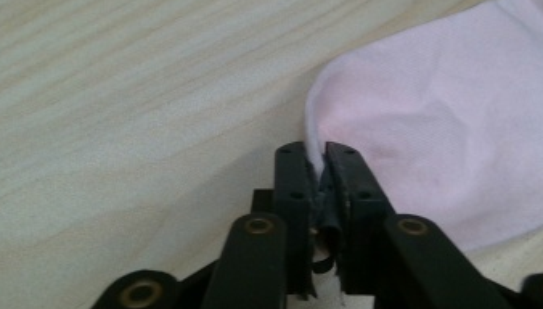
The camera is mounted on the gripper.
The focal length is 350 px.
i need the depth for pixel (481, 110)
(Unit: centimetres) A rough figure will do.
11 centimetres, roughly.
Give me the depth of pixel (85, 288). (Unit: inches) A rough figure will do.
Looks like 4 inches.
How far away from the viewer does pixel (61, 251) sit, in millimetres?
I'd say 104 millimetres.
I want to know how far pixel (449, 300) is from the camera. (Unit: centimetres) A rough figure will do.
I'd estimate 5 centimetres.
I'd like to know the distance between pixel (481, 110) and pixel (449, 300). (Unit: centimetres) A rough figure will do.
~8 centimetres
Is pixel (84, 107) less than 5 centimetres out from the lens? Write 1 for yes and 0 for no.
0
